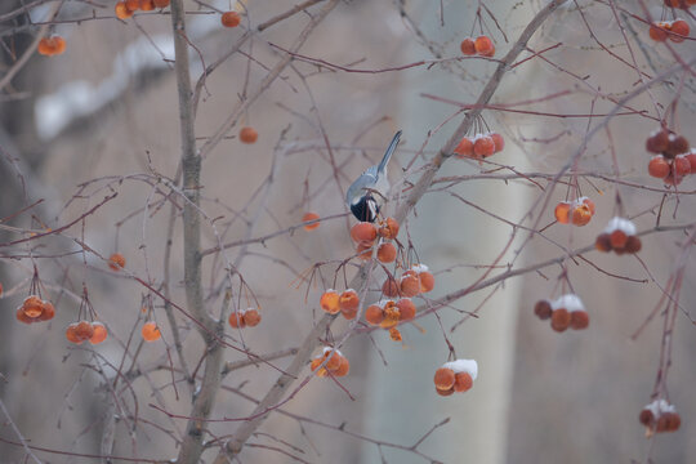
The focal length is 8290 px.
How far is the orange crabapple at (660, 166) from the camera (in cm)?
783.3
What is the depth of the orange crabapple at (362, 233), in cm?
783.5
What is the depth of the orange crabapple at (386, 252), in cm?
784.0
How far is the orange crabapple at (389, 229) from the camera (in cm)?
782.2
